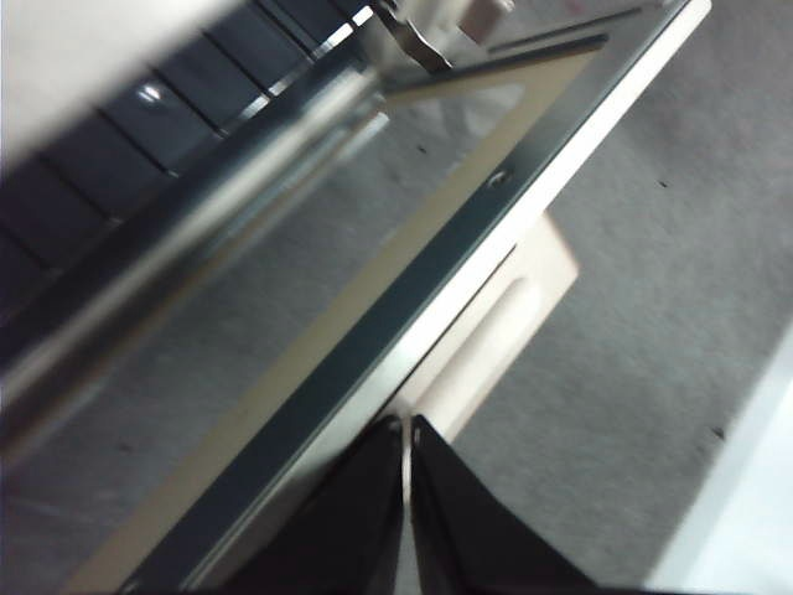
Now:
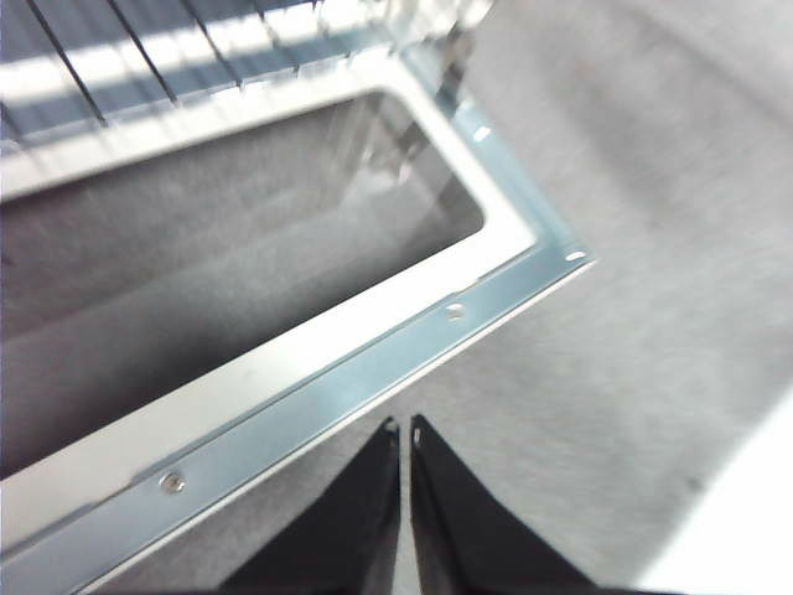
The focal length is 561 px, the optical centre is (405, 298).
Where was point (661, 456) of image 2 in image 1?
[689, 417]
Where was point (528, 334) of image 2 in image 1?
[566, 346]
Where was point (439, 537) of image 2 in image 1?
on the gripper
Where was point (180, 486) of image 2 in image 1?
out of view
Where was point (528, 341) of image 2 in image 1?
[567, 353]
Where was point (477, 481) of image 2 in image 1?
on the gripper
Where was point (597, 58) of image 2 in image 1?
out of view
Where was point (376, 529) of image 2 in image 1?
on the gripper
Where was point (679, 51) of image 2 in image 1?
out of view
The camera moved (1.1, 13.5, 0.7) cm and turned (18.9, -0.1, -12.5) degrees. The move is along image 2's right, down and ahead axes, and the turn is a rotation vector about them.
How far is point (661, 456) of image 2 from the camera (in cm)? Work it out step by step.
Same point in image 1: (689, 417)
Lens distortion: small
Without the rotation = (689, 417) rotated by (-18.9, 0.1, 12.5) degrees = (676, 706)
Shift in y = 706 - 456 = 250 px
Pixels from centre = 706 - 298 = 408 px
Depth = (focal length * move down - pixels from centre * move ahead) / shift = (561 * 13.5 - 408 * 0.7) / 250 = (7573.5 - 285.6) / 250 = 7287.9 / 250 = 29.2 cm
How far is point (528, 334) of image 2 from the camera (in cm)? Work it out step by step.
Same point in image 1: (566, 346)
Lens distortion: small
Without the rotation = (566, 346) rotated by (-18.9, 0.1, 12.5) degrees = (546, 583)
Shift in y = 583 - 334 = 249 px
Pixels from centre = 583 - 298 = 285 px
Depth = (focal length * move down - pixels from centre * move ahead) / shift = (561 * 13.5 - 285 * 0.7) / 249 = (7573.5 - 199.5) / 249 = 7374 / 249 = 29.6 cm
